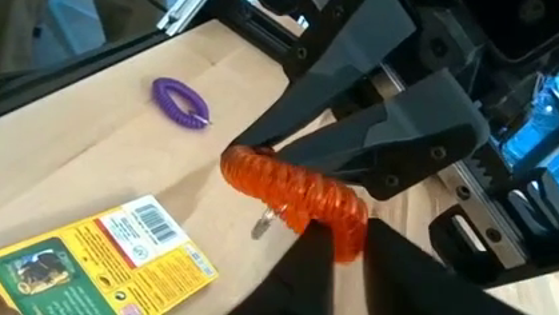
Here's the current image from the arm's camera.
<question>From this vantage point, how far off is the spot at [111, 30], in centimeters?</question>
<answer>Maybe 128.8 centimeters.</answer>
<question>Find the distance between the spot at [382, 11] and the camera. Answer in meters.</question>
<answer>Looks like 0.145 meters.</answer>
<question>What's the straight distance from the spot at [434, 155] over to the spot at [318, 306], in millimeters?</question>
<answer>Close to 101 millimeters.</answer>
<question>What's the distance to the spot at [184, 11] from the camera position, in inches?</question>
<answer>Roughly 18.9 inches from the viewpoint.</answer>
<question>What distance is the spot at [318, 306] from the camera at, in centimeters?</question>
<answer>I'd estimate 6.3 centimeters.</answer>
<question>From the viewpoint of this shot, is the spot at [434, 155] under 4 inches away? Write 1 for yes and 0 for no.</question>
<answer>0</answer>
